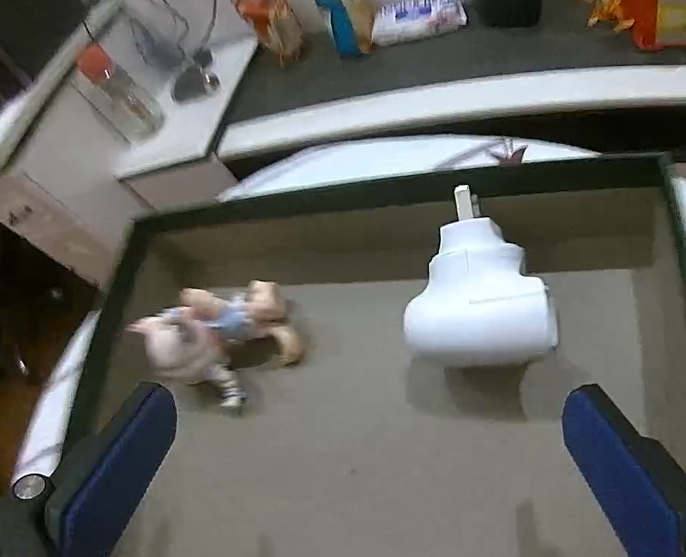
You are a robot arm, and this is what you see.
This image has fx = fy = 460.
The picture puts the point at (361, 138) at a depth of 782 millimeters.
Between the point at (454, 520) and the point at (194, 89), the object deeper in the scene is the point at (194, 89).
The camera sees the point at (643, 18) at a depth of 555 millimeters.
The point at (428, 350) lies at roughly 166 millimeters from the camera.
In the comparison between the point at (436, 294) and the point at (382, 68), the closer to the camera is the point at (436, 294).
